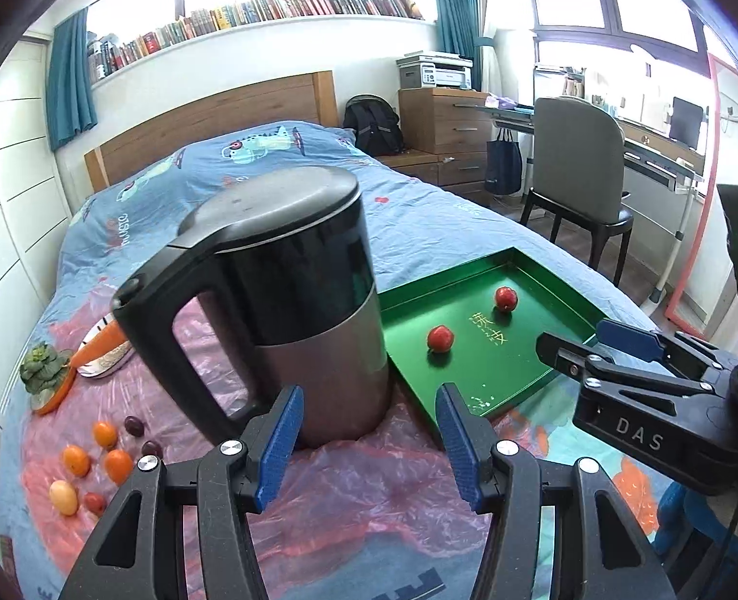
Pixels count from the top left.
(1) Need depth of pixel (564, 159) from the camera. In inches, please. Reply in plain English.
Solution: The range from the camera to pixel (564, 159) is 33 inches.
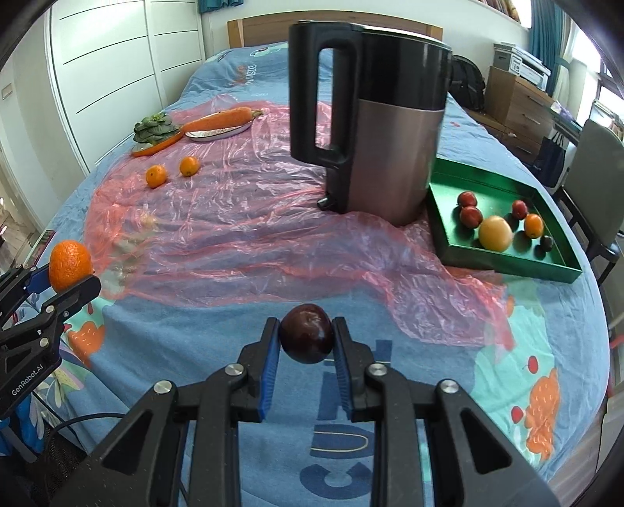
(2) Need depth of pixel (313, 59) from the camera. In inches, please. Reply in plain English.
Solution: The range from the camera to pixel (313, 59) is 6 inches.
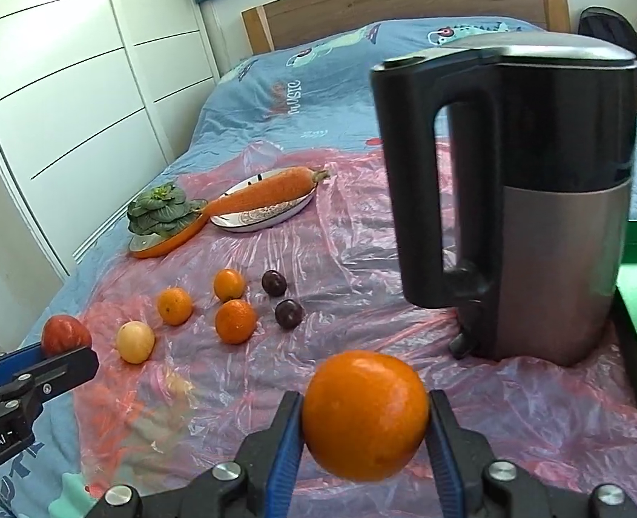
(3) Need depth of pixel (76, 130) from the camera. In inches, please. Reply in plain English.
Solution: The range from the camera to pixel (76, 130) is 41 inches.
